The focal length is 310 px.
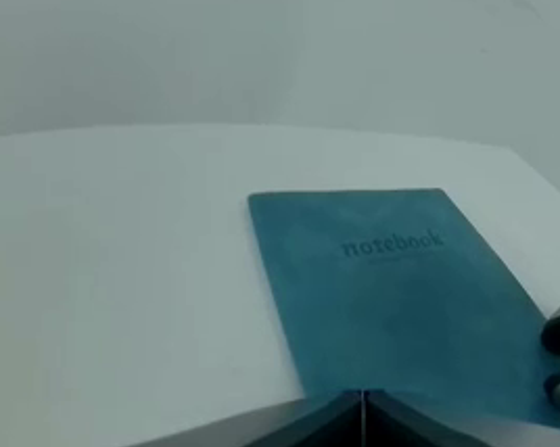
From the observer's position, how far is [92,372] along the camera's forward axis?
11.8 cm

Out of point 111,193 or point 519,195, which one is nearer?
point 111,193

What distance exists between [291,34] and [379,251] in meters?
0.365

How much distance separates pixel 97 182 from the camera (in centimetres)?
20.2

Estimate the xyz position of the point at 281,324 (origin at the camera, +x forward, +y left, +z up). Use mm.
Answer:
(138, 1, -45)

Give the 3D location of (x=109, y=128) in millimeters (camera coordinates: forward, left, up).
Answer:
(251, 141, 77)

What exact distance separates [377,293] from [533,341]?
0.093 meters

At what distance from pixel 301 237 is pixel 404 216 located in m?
0.075

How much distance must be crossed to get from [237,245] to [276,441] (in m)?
0.117

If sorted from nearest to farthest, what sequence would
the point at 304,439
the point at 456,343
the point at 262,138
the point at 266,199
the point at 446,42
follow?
1. the point at 304,439
2. the point at 456,343
3. the point at 266,199
4. the point at 262,138
5. the point at 446,42

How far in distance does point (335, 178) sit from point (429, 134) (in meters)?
0.445

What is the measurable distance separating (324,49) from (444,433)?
1.567 feet

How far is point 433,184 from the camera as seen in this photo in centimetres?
25.5

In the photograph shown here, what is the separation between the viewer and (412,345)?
0.132 metres

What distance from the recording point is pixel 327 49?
1.401 ft

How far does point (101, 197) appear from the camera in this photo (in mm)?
192

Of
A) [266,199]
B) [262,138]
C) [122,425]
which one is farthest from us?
[262,138]

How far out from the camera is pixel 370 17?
15.84 inches

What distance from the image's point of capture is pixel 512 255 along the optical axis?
0.198m

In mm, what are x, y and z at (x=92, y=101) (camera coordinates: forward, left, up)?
(404, 257, 162)

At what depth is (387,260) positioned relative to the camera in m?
0.166

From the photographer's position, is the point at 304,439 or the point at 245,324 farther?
the point at 245,324

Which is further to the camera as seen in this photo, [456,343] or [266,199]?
[266,199]
